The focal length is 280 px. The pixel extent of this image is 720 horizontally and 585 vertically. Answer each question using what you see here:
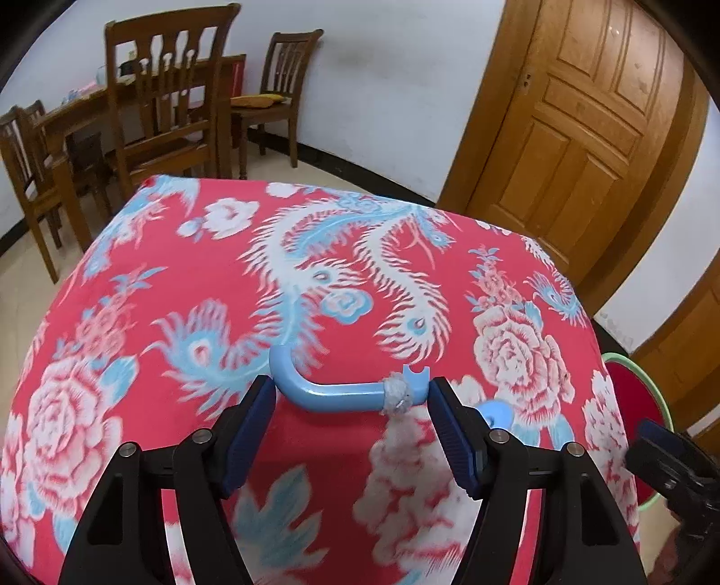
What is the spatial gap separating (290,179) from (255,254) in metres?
1.461

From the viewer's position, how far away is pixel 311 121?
1425 mm

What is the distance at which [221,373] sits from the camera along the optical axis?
0.495ft

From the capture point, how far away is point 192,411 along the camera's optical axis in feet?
0.432

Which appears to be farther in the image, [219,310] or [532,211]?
[532,211]

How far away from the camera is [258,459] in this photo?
4.90 inches

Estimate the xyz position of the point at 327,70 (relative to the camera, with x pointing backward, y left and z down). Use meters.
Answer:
(-1.140, 0.150, -1.344)

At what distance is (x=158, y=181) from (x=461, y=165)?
47.23 inches

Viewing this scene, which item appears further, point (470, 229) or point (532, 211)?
point (532, 211)

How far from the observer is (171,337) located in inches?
6.19

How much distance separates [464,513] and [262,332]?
170mm

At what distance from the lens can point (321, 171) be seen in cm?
158.5

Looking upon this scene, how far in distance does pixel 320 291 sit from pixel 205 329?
0.088 metres

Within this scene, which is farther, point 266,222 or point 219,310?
point 266,222

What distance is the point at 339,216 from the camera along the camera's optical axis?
0.278m

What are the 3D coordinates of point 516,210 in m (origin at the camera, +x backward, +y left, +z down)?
(-1.241, -0.872, -0.526)

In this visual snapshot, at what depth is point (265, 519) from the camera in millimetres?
104
